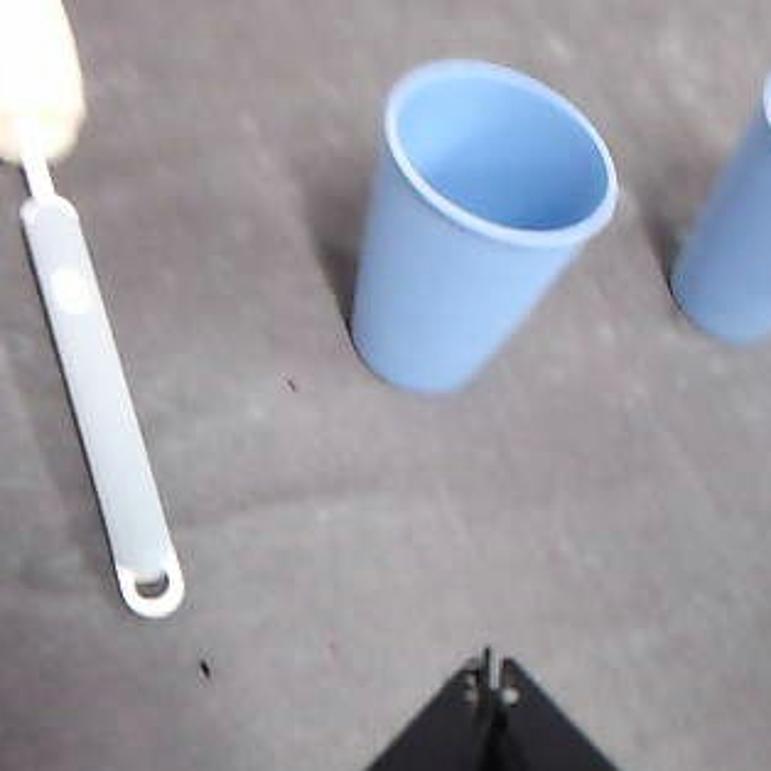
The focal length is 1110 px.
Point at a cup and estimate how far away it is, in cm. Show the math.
Location: (497, 182)
Endpoints: (461, 386), (514, 72)
Size in pixels = sqrt((514 - 461)**2 + (386 - 72)**2) = 318 px
True size ~ 12.0 cm
Distance = focal length * true size / size in pixels = 1110 * 12.0 / 318 = 41.9 cm
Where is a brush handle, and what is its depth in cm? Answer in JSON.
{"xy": [82, 330], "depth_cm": 38.7}
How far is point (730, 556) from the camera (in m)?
0.456
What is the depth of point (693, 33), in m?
0.653
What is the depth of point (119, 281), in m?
0.427
